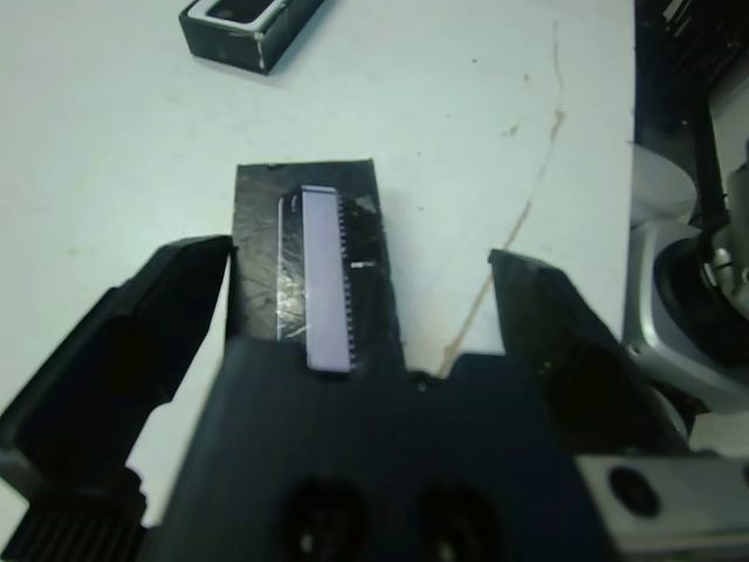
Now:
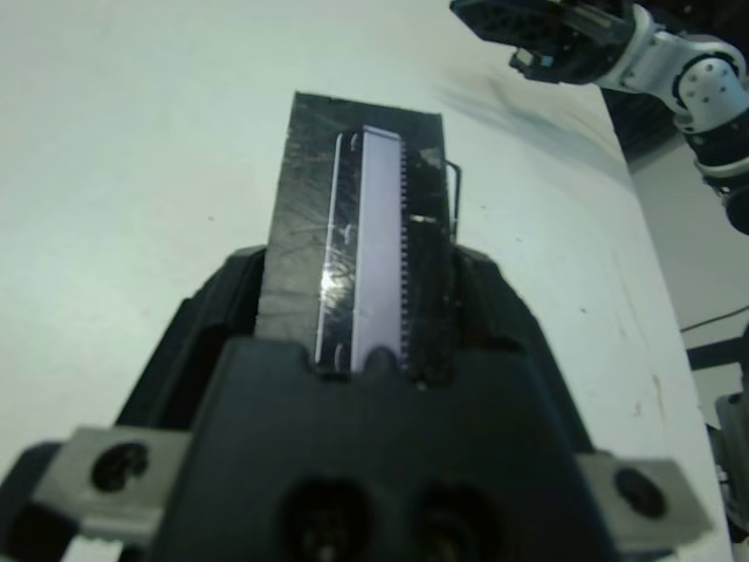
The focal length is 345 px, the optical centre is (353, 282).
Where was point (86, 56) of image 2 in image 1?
out of view
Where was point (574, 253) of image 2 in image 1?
[494, 19]
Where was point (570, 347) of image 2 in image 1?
[443, 85]
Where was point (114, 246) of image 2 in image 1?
[61, 39]
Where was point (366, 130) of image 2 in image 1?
moved
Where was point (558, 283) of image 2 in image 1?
[456, 41]
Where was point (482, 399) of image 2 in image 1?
on the gripper
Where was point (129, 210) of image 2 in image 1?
[75, 22]
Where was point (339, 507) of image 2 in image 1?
on the gripper
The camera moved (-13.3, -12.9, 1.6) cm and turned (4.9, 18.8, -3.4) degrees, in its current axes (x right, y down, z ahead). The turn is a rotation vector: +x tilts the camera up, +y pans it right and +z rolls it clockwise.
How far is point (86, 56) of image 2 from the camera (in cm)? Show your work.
Same point in image 1: out of view, so can't triangulate
Depth by eye: about 17.1 cm
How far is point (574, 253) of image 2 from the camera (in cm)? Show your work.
Same point in image 1: (494, 19)
Lens distortion: small
With the camera's turn undone = (494, 19) rotated by (-4.9, -18.8, 3.4) degrees = (382, 85)
Shift in x = 382 - 574 = -192 px
Pixels from centre = 382 - 353 = 29 px
Depth = (focal length * move right - pixels from centre * move ahead) / shift = (345 * (-13.3) - 29 * 1.6) / (-192) = (-4588.5 - 46.4) / (-192) = -4634.9 / (-192) = 24.1 cm
